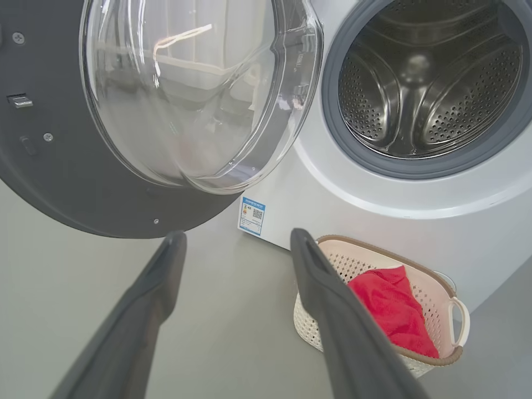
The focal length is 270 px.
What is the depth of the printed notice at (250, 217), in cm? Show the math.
Physical size: about 8.7 cm
Opposite edges: (248, 231), (254, 201)
Size in pixels = sqrt((254 - 248)^2 + (231 - 201)^2) = 31 px
Distance from the camera = focal length * physical size / size in pixels = 270 * 8.7 / 31 = 75.8 cm
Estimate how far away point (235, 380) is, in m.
0.47
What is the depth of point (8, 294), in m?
0.51
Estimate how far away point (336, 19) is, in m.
0.46
